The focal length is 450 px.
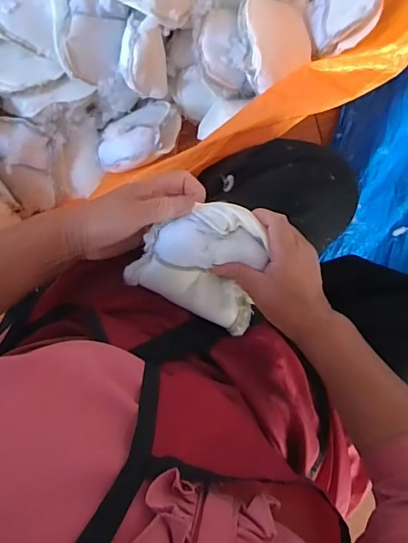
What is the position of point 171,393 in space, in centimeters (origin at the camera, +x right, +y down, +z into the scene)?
(-2.3, 8.7, 32.2)

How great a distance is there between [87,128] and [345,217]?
532mm

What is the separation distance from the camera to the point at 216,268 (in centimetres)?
43.7

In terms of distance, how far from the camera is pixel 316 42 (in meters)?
0.824

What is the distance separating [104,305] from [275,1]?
25.26 inches

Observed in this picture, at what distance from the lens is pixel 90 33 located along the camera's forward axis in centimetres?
71.1

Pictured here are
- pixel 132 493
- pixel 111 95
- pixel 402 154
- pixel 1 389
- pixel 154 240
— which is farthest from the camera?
pixel 402 154

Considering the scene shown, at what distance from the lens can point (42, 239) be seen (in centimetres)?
40.5

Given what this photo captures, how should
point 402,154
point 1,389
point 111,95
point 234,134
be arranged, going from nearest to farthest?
point 1,389 < point 234,134 < point 111,95 < point 402,154

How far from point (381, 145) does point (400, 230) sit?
0.670 ft

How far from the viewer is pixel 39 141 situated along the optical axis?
783 mm

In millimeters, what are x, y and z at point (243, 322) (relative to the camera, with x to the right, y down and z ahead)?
(41, 53, 470)

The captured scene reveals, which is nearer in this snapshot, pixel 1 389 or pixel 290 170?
pixel 1 389

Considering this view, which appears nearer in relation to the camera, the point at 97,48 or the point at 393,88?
the point at 97,48

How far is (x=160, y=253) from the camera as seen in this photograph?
16.58 inches

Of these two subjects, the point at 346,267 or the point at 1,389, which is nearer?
the point at 1,389

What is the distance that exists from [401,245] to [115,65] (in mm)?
674

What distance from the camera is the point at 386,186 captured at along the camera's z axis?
0.893m

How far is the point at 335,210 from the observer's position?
502 mm

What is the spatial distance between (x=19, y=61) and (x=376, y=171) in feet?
2.202

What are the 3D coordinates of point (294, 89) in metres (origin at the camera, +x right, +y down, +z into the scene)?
(0.135, -0.269, 0.661)

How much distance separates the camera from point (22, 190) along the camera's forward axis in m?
0.836

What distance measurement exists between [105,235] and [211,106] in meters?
0.487
